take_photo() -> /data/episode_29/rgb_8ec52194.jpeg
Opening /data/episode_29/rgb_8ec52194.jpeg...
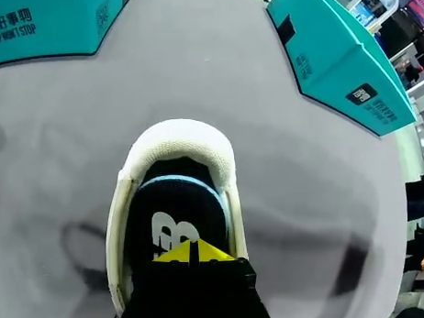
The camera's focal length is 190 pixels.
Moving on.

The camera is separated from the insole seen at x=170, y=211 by 10 cm.
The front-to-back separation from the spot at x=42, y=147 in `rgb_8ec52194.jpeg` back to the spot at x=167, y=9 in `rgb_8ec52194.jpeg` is 12 cm.
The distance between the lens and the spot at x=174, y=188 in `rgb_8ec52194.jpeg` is 10 cm.
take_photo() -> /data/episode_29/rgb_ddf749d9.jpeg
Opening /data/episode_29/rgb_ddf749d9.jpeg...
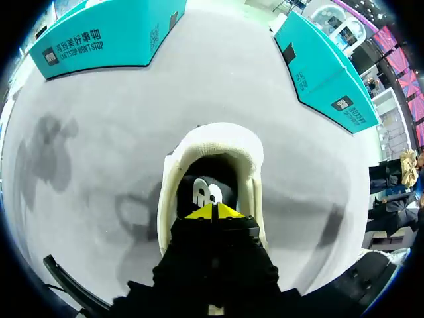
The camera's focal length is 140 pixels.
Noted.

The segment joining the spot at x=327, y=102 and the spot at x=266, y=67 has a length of 17 cm.
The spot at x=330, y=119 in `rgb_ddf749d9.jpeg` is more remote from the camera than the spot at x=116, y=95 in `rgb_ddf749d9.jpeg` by 13 cm.
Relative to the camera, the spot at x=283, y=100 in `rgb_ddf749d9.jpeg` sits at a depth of 25 cm.
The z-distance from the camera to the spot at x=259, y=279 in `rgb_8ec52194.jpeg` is 18 cm.
